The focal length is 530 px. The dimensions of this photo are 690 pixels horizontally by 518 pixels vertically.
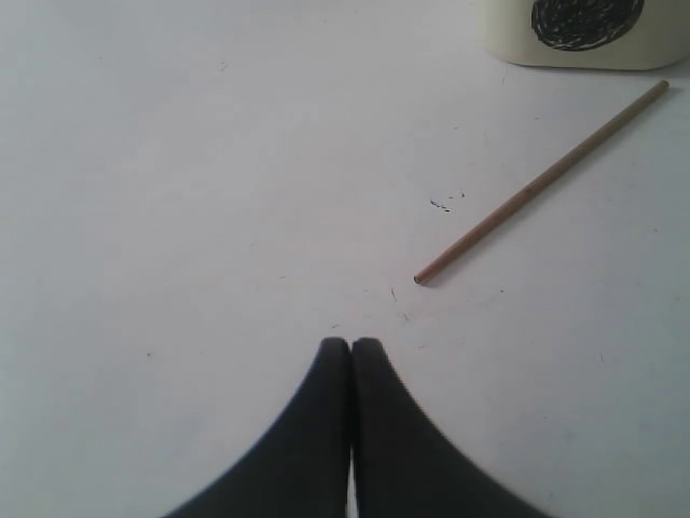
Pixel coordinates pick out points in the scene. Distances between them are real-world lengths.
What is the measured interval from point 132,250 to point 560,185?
27.7 centimetres

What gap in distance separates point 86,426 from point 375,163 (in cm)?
23.8

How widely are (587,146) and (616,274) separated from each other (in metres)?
0.112

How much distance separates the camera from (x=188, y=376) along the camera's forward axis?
26.4 cm

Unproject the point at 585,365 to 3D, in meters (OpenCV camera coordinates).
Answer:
(0.112, 0.060, 0.248)

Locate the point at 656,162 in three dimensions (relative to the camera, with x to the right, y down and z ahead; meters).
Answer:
(0.201, -0.047, 0.345)

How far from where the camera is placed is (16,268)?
1.138ft

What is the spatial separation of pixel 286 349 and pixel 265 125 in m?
0.221

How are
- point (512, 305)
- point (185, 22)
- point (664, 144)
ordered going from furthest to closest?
point (185, 22) → point (664, 144) → point (512, 305)

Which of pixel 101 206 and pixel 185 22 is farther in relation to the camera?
pixel 185 22

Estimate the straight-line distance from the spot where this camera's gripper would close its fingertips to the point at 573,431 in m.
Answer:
0.155

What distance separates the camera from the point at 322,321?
28.2 centimetres

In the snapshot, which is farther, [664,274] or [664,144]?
[664,144]

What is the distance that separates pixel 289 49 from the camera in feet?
1.670

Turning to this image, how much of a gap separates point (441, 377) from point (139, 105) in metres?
0.371

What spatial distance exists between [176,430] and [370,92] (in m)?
0.304

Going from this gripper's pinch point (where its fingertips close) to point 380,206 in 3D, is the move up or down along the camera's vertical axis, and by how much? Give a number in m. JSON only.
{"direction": "up", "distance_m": 0.050}

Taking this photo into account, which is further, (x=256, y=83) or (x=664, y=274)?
(x=256, y=83)

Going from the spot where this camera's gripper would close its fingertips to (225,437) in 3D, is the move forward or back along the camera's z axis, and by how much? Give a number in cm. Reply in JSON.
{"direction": "forward", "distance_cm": 12.2}

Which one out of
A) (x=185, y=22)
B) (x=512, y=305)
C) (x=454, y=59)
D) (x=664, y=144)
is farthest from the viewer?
(x=185, y=22)

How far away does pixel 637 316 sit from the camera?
0.872ft

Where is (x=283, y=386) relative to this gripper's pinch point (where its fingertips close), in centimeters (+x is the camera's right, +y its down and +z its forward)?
(-3.0, 4.0, 13.3)

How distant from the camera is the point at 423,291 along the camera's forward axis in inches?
11.42

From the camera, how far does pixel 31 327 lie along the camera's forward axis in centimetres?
30.6

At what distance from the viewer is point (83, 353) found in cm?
28.6

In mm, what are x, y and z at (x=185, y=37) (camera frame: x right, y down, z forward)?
(-163, -205, 555)

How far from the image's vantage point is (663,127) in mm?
369
